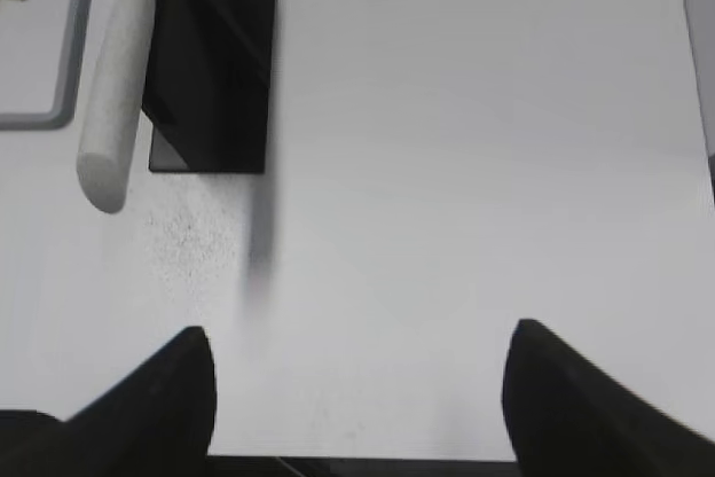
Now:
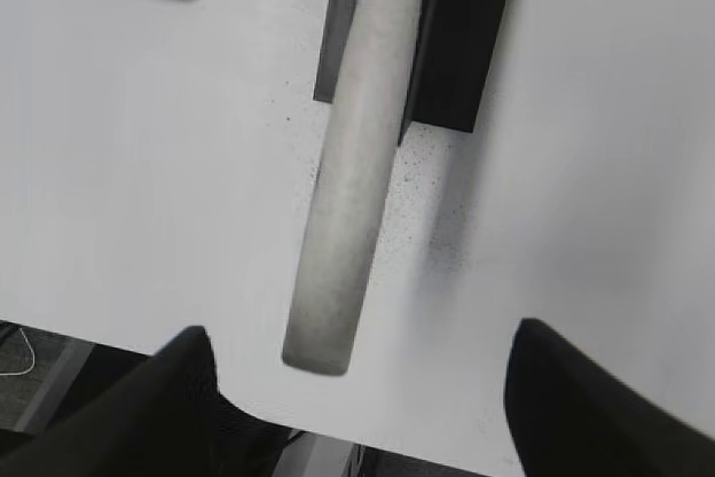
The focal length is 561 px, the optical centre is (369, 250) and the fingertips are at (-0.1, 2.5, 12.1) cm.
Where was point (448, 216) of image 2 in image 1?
[259, 233]
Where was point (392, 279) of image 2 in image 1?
[224, 286]
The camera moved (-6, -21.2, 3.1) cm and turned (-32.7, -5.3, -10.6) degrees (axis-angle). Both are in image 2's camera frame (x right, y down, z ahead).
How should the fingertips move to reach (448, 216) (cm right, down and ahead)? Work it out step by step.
Same point in image 1: (259, 233)
Lens distortion: small
With the camera's turn undone = (259, 233) rotated by (32.7, 5.3, 10.6) degrees = (336, -151)
Parallax in y = -151 − 216 = -367 px
Pixels from centre = -151 − 250 = -401 px
Depth = (focal length × move down − pixels from centre × move ahead) ÷ parallax = (561 × (-21.2) − (-401) × 3.1) ÷ (-367) = (-11893.2 − (-1243.1)) ÷ (-367) = -10650.1 ÷ (-367) = 29.0 cm
Right of the camera = (x − centre x) × depth ÷ focal length = (448 − 369) × 29.0 ÷ 561 = 4.1 cm
Down from the camera = (y − centre y) × depth ÷ focal length = (216 − 250) × 29.0 ÷ 561 = -1.8 cm
Offset = (right, down, depth) − fingertips = (4.1, -1.8, 29.0) − (-0.1, 2.5, 12.1) = (4.2, -4.3, 16.9) cm
Between the fingers? no
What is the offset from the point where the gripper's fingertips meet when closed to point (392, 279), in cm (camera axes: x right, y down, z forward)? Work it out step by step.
Same point in image 1: (224, 286)
Lens distortion: small
With the camera's turn undone = (224, 286) rotated by (32.7, 5.3, 10.6) degrees = (290, -85)
Parallax in y = -85 − 279 = -364 px
Pixels from centre = -85 − 250 = -335 px
Depth = (focal length × move down − pixels from centre × move ahead) ÷ parallax = (561 × (-21.2) − (-335) × 3.1) ÷ (-364) = (-11893.2 − (-1038.5)) ÷ (-364) = -10854.7 ÷ (-364) = 29.8 cm
Right of the camera = (x − centre x) × depth ÷ focal length = (392 − 369) × 29.8 ÷ 561 = 1.2 cm
Down from the camera = (y − centre y) × depth ÷ focal length = (279 − 250) × 29.8 ÷ 561 = 1.5 cm
Offset = (right, down, depth) − fingertips = (1.2, 1.5, 29.8) − (-0.1, 2.5, 12.1) = (1.3, -1.0, 17.7) cm
Between the fingers? no
